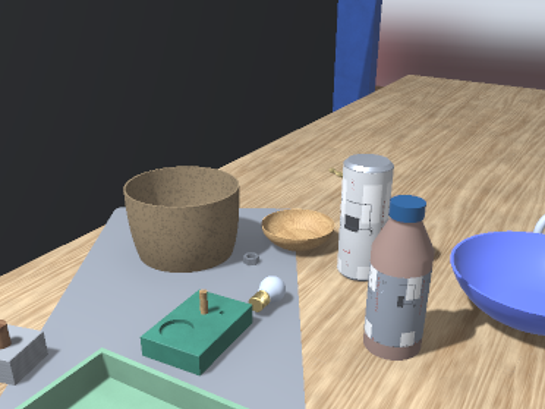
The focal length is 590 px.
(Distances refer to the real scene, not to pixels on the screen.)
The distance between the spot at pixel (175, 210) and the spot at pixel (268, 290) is 13 centimetres.
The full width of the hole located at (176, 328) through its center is 3 centimetres.
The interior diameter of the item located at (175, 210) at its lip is 13 centimetres.
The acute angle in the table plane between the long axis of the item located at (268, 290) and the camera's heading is 29 degrees.
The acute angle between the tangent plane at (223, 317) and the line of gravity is 90 degrees.
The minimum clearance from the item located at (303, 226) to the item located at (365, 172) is 3 centimetres.
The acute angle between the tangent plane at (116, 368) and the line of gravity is 1 degree.
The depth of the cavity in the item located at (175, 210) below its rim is 8 centimetres.
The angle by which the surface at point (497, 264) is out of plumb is 46 degrees.
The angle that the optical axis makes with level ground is 23 degrees.
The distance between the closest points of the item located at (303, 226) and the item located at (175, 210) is 3 centimetres.
